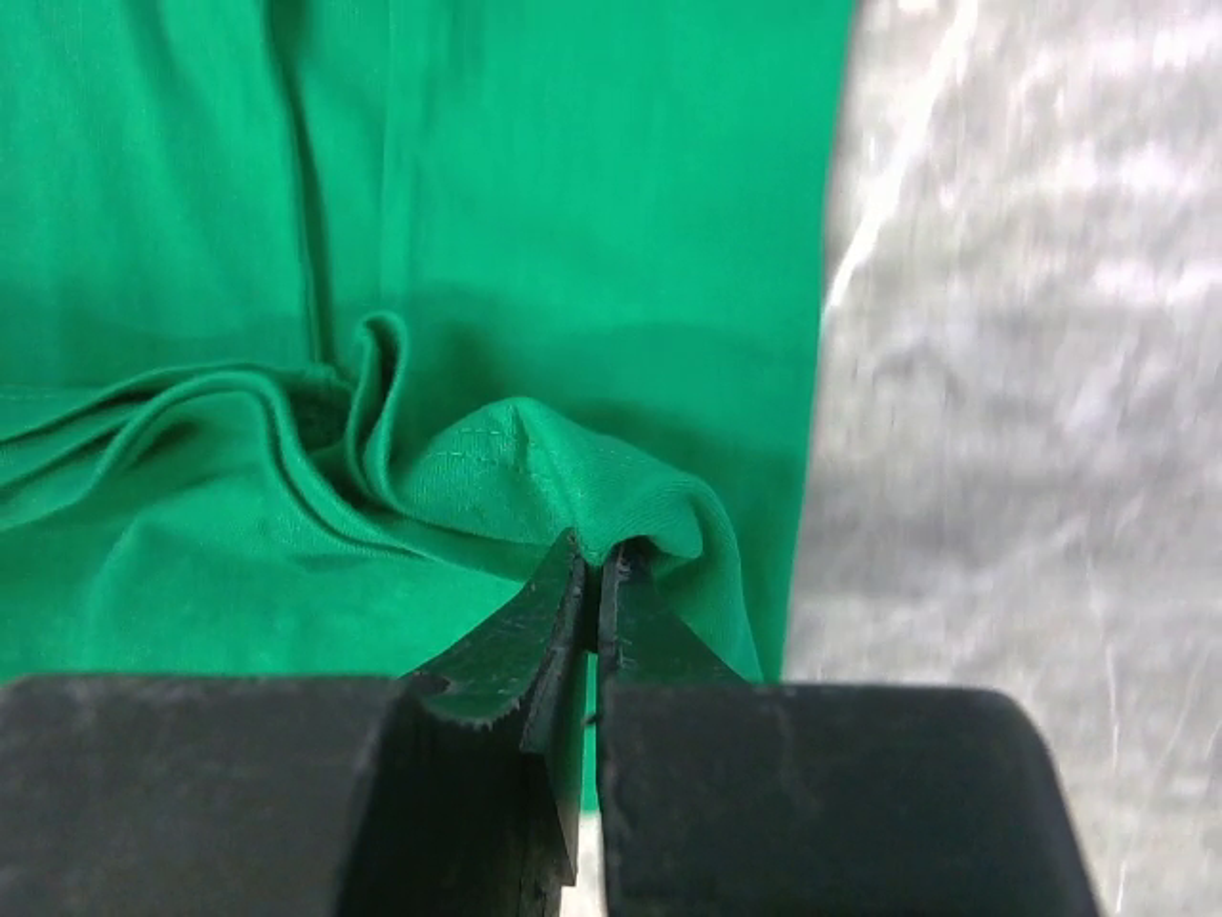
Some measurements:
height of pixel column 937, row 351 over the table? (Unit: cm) 0.0 centimetres
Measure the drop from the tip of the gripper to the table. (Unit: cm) 5.0 centimetres
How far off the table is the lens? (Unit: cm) 19.2 centimetres
